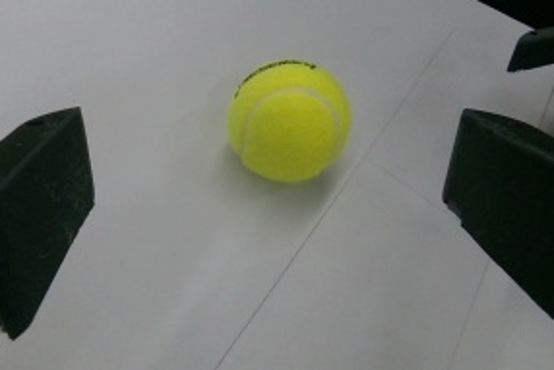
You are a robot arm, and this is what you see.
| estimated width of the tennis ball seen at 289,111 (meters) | 0.063 |
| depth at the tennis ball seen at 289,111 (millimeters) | 202 |
